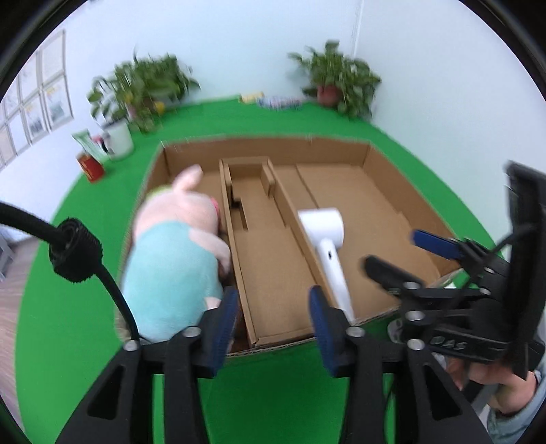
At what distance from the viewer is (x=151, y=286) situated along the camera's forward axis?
0.433 feet

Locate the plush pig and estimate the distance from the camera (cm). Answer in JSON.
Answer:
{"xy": [174, 249], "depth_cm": 15.2}

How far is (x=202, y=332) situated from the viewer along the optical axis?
0.078 meters

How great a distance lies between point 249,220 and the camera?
0.273 m

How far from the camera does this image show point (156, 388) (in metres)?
0.156

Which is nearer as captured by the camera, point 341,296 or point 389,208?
point 341,296

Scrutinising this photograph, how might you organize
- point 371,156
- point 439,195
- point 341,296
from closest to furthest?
point 341,296 → point 371,156 → point 439,195

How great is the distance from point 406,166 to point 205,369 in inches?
29.12

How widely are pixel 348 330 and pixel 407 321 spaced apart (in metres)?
0.057

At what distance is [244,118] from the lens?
2.204 ft

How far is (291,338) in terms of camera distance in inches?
5.88

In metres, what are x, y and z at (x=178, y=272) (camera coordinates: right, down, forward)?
(-0.069, 0.026, 0.142)

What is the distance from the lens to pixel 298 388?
0.176 meters

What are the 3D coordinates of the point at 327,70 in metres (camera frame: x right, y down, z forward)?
(0.254, -0.768, 0.723)

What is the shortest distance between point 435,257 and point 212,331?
1.215 ft

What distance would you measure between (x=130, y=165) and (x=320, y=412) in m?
0.635

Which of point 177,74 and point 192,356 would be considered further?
point 177,74

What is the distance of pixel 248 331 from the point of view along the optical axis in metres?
0.151

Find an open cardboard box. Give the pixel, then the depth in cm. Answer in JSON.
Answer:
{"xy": [266, 147], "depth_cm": 38.8}
